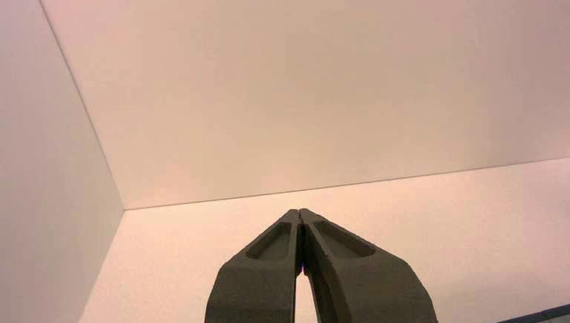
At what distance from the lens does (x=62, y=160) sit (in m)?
0.482

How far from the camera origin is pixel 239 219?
0.636 meters

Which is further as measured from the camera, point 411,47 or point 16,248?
point 411,47

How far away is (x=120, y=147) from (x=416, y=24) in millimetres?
580

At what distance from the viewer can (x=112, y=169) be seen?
2.050 ft

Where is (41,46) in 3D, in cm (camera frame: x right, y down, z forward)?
(-35.6, -16.8, 46.2)

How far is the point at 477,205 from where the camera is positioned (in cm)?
64.7

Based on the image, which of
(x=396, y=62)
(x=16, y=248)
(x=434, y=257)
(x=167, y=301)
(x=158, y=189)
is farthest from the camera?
(x=158, y=189)

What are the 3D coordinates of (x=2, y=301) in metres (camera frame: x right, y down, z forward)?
(-0.319, 0.158, 0.352)

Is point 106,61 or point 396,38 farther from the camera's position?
point 396,38

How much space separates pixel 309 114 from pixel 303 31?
0.500 feet

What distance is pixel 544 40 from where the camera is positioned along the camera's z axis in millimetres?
612

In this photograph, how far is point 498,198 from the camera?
0.662m

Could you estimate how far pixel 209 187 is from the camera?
67.7 cm

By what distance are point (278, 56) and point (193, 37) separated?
0.144m

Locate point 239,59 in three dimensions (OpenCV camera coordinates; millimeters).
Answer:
(-79, -174, 552)

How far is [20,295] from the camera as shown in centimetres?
37.7

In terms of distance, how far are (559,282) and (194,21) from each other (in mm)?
703

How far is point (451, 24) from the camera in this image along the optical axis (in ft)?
1.875

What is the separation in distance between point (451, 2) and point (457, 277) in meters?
0.457

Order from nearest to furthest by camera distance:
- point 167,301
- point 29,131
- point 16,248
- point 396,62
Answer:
1. point 16,248
2. point 29,131
3. point 167,301
4. point 396,62

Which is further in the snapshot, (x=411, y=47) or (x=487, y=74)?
(x=487, y=74)

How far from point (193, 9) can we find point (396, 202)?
1.699 ft
